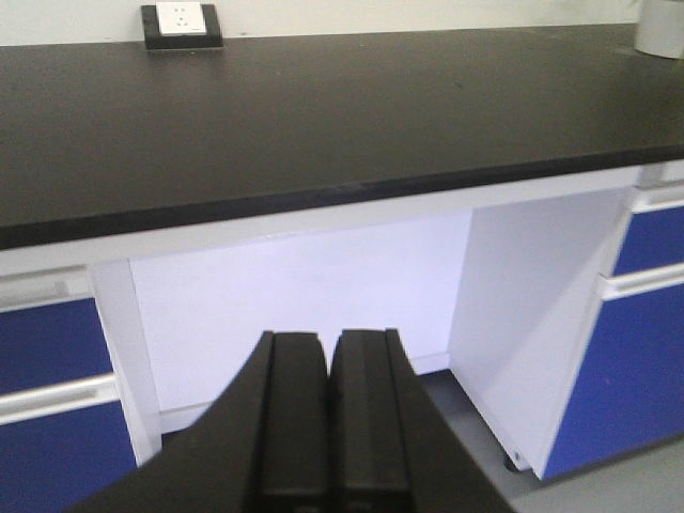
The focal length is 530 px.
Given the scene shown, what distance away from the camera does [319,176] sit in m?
0.559

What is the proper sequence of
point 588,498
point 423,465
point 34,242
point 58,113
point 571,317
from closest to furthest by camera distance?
point 423,465, point 34,242, point 58,113, point 571,317, point 588,498

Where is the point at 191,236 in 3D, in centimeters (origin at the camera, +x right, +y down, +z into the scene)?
(-13.6, 0.4, 52.4)

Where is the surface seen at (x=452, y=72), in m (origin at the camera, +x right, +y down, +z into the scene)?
(0.221, -0.287, 0.944)

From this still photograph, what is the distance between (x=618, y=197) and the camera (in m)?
0.743

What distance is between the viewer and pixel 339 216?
1.866 feet

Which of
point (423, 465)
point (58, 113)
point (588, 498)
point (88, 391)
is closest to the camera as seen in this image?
point (423, 465)

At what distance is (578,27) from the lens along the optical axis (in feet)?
4.476

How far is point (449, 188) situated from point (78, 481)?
57.5 cm

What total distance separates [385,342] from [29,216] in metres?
0.457

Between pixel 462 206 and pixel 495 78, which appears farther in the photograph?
pixel 495 78

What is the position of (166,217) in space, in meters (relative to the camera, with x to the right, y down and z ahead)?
(-0.154, -0.015, 0.500)

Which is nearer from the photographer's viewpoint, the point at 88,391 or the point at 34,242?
the point at 34,242

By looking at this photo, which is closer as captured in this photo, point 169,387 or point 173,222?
point 173,222

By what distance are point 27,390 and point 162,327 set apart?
440 mm

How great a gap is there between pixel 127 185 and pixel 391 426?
497mm

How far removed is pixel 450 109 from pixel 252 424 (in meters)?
0.733

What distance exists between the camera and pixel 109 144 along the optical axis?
621 mm

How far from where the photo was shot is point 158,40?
102.7cm

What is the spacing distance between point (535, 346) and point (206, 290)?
61.9cm

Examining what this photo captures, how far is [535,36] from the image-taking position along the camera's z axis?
1.235 meters

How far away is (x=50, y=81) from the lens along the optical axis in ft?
2.714

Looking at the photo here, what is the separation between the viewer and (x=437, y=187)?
1.911 ft
